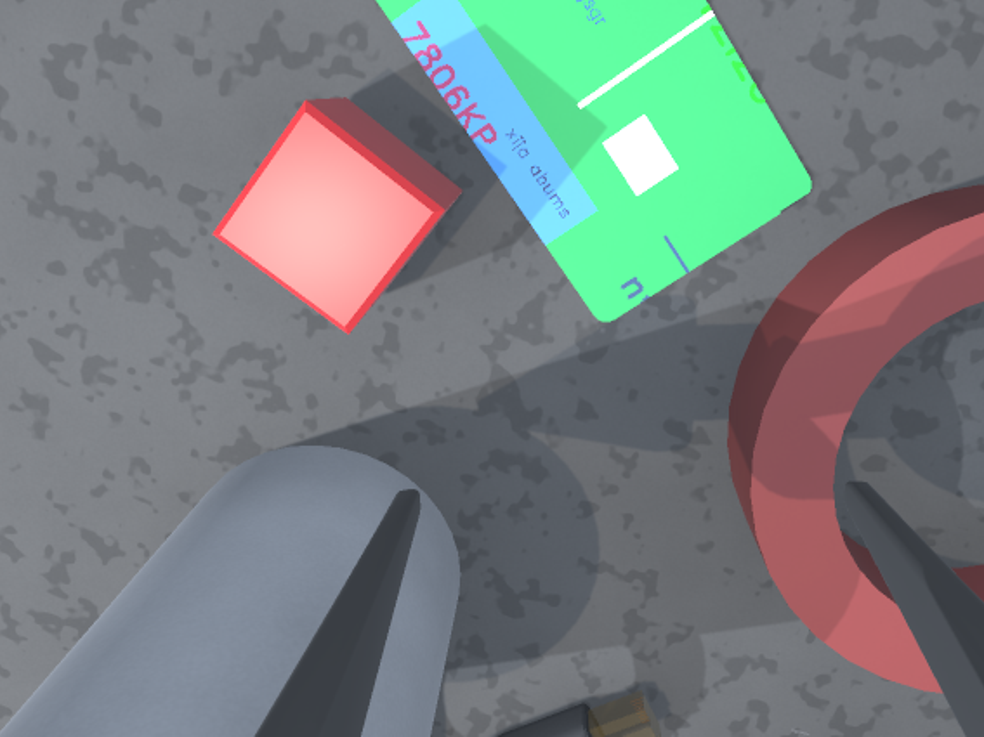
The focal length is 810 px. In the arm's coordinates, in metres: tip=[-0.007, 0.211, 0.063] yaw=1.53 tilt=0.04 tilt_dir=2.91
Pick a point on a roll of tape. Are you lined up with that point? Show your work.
Roll of tape: at (837, 361)
Going straight down, the gripper lands at: (618, 422)
Offset right in the image ≈ 0.041 m
Offset up in the image ≈ 0.023 m
Image right, in the arm's axes = (cos(yaw), sin(yaw)) = (cos(1.53), sin(1.53)) = (0.041, 0.999)
Image up, in the arm's axes = (-sin(yaw), cos(yaw)) = (-0.999, 0.041)
Move = offset right × image right + offset up × image up = 0.041 × (0.041, 0.999) + 0.023 × (-0.999, 0.041) = (-0.021, 0.042) m
Goal = tip + move = (-0.007, 0.211) + (-0.021, 0.042) = (-0.028, 0.253) m
Distance to move = √((-0.021)² + 0.042²) = 0.047 m
Lined up (within 0.02 m)? 0.047 ≥ 0.02, so no
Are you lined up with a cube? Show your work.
Cube: at (337, 210)
Going straight down, the gripper lands at: (618, 422)
Offset right in the image ≈ -0.051 m
Offset up in the image ≈ 0.055 m
Image right, in the arm's axes = (cos(yaw), sin(yaw)) = (cos(1.53), sin(1.53)) = (0.041, 0.999)
Image up, in the arm's axes = (-sin(yaw), cos(yaw)) = (-0.999, 0.041)
Move = offset right × image right + offset up × image up = -0.051 × (0.041, 0.999) + 0.055 × (-0.999, 0.041) = (-0.057, -0.049) m
Goal = tip + move = (-0.007, 0.211) + (-0.057, -0.049) = (-0.064, 0.162) m
Distance to move = √((-0.057)² + (-0.049)²) = 0.075 m
Lined up (within 0.02 m)? 0.075 ≥ 0.02, so no
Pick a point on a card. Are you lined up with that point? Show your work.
Card: at (594, 89)
Going straight down, the gripper lands at: (618, 422)
Offset right in the image ≈ -0.005 m
Offset up in the image ≈ 0.075 m
Image right, in the arm's axes = (cos(yaw), sin(yaw)) = (cos(1.53), sin(1.53)) = (0.041, 0.999)
Image up, in the arm's axes = (-sin(yaw), cos(yaw)) = (-0.999, 0.041)
Move = offset right × image right + offset up × image up = -0.005 × (0.041, 0.999) + 0.075 × (-0.999, 0.041) = (-0.075, -0.002) m
Goal = tip + move = (-0.007, 0.211) + (-0.075, -0.002) = (-0.082, 0.209) m
Distance to move = √((-0.075)² + (-0.002)²) = 0.075 m
Lined up (within 0.02 m)? 0.075 ≥ 0.02, so no
